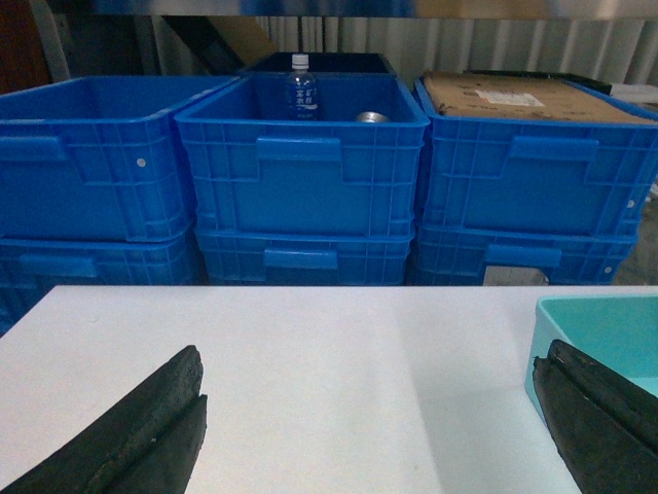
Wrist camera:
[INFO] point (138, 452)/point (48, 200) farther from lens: Point (48, 200)
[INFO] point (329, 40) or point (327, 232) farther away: Point (329, 40)
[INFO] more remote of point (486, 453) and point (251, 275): Point (251, 275)
